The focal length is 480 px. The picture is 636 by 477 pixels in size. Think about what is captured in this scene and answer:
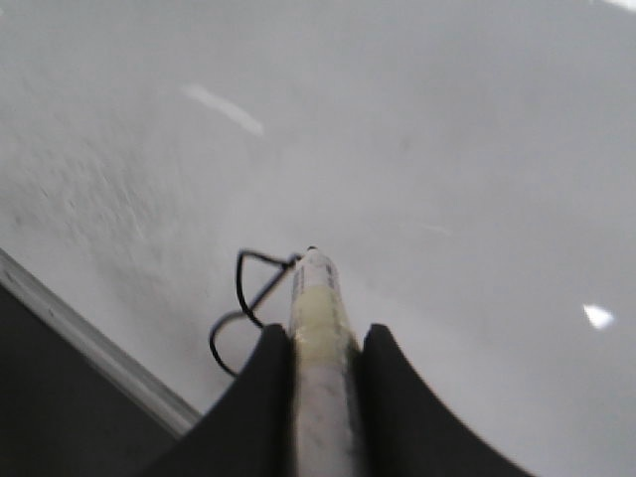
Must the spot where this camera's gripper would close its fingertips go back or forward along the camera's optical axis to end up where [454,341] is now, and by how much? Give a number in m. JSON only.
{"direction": "forward", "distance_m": 0.122}

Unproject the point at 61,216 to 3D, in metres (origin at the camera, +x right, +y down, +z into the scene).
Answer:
(-0.172, -0.008, 0.323)

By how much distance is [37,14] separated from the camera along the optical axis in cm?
31.9

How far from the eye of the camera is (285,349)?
0.102 meters

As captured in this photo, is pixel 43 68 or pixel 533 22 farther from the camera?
pixel 43 68

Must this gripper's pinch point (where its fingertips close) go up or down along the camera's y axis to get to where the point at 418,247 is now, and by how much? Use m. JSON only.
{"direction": "up", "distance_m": 0.022}

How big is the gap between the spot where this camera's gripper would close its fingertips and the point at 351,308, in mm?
141

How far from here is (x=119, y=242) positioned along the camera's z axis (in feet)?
1.011

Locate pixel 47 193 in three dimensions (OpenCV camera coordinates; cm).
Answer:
(-18.2, -2.3, 32.6)

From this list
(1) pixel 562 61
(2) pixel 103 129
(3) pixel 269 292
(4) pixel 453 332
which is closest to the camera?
(1) pixel 562 61

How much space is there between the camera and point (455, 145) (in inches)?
9.04

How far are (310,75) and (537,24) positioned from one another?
107 mm

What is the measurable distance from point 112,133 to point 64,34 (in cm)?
7.3

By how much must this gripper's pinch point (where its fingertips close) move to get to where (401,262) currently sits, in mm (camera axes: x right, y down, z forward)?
(40, -14, 127)

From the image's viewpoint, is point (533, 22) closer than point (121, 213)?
Yes

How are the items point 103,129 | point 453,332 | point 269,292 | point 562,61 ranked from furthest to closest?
1. point 103,129
2. point 269,292
3. point 453,332
4. point 562,61

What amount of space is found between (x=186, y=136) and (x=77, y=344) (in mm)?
157

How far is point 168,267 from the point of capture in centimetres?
29.7

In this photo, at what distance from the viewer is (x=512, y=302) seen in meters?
0.227

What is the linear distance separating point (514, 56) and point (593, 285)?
107 mm

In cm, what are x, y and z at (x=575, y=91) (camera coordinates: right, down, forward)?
(10.8, -5.8, 20.9)

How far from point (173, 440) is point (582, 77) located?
0.977ft

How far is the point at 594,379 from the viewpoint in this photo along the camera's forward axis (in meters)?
0.219

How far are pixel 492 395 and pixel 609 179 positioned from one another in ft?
0.367

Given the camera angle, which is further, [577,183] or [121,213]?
[121,213]

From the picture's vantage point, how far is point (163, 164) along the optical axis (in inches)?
11.50

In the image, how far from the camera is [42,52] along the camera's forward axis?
31.8cm
